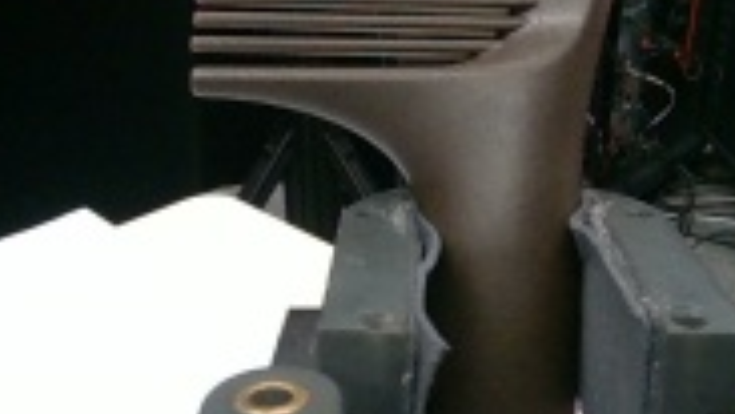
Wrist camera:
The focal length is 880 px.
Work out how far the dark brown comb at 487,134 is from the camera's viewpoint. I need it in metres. About 0.093 metres.
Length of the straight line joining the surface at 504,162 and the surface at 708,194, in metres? About 2.007 metres.
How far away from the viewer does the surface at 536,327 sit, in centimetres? About 9.5 centimetres.
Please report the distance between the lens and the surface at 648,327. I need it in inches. About 2.9 inches.
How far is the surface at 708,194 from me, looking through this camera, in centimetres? About 194.8 centimetres.
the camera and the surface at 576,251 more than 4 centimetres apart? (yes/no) Yes.
